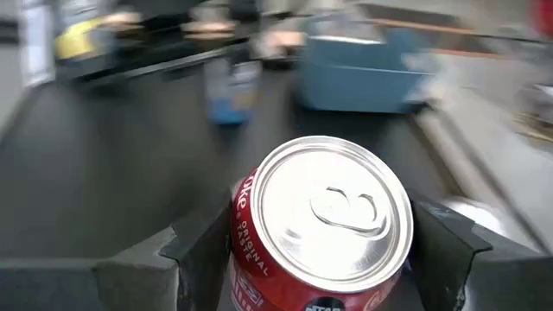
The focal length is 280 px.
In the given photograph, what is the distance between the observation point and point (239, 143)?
50.9 centimetres

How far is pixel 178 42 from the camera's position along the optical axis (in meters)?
0.292

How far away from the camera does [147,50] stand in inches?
11.32

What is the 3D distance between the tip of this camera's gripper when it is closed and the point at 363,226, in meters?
0.026

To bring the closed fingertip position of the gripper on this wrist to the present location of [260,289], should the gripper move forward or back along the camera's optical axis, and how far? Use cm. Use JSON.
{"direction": "back", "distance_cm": 2.3}

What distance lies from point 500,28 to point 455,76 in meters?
1.908

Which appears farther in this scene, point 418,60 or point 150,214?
point 418,60

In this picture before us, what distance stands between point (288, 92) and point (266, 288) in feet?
1.923

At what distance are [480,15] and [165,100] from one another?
15.841ft

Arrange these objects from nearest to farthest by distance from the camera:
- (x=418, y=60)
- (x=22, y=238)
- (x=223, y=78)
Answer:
1. (x=22, y=238)
2. (x=223, y=78)
3. (x=418, y=60)

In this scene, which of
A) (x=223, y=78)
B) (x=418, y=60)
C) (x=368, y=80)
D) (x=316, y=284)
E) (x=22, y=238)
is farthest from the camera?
(x=418, y=60)

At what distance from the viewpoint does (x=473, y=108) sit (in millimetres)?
2253

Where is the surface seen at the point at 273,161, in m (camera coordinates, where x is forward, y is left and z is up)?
(0.100, 0.002, -0.002)

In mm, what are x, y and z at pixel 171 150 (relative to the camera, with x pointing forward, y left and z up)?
(470, 183, 9)

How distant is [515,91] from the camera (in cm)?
257.7

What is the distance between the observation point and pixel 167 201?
0.408 m

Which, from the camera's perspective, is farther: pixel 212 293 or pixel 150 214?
pixel 150 214

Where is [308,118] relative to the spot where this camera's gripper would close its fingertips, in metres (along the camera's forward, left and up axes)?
(0.482, -0.049, 0.097)

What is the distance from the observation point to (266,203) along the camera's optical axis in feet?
0.294

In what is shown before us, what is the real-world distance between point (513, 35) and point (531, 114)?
1.774 m

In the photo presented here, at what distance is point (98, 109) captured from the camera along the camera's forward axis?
19.78 inches

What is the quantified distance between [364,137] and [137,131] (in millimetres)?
431

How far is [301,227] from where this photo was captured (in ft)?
0.283

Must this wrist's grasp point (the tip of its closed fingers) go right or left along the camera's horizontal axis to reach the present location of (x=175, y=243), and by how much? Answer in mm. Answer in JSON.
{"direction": "left", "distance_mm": 35}

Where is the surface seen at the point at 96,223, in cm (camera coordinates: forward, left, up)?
(36.9, 24.4, -8.9)

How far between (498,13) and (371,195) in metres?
5.420

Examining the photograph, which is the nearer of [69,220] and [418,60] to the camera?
[69,220]
